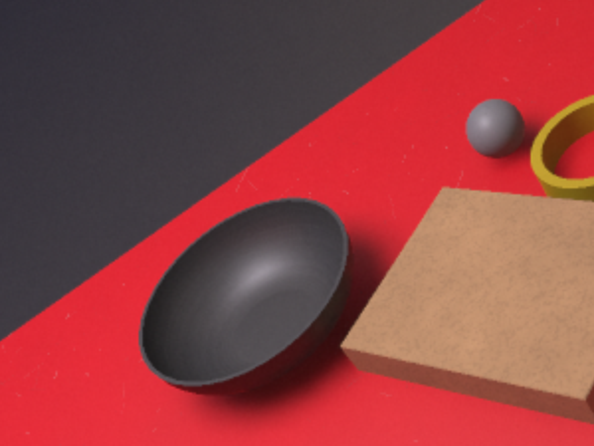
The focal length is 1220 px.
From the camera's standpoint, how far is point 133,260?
103.5cm

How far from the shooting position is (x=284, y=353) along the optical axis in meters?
0.785

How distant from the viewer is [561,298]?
2.357ft

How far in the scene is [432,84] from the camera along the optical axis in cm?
99.2

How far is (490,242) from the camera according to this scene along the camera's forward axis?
0.784m

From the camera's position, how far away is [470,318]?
747 mm

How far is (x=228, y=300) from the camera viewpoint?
915 mm

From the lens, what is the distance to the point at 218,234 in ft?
3.018

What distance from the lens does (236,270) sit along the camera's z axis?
0.922m
